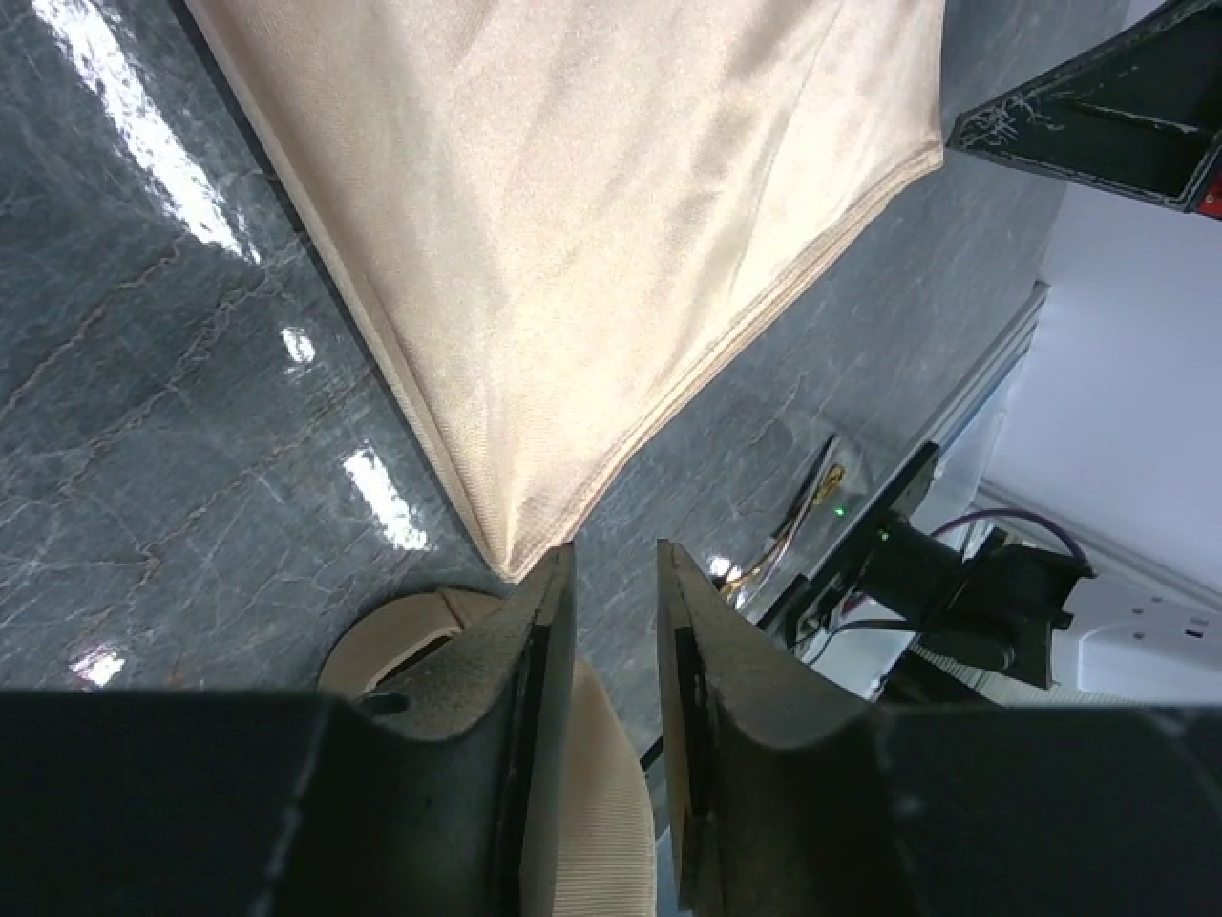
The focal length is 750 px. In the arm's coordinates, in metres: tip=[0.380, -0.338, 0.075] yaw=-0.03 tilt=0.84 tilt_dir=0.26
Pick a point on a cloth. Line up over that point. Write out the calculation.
Cloth: pixel (562, 201)
Going straight down, the gripper lands at: (438, 436)
Error right in the image ≈ 0.045 m
Error up in the image ≈ 0.045 m
Image right, in the arm's axes = (cos(yaw), sin(yaw)) = (cos(-0.03), sin(-0.03)) = (1.000, -0.030)
Image up, in the arm's axes = (-sin(yaw), cos(yaw)) = (0.030, 1.000)
Move = error right × image right + error up × image up = 0.045 × (1.000, -0.030) + 0.045 × (0.030, 1.000) = (0.046, 0.044) m
New position = tip + move = (0.380, -0.338) + (0.046, 0.044) = (0.426, -0.294) m
Distance to move = √(0.046² + 0.044²) = 0.064 m
Lined up before moving (within 0.02 m)? 0.064 ≥ 0.02, so no
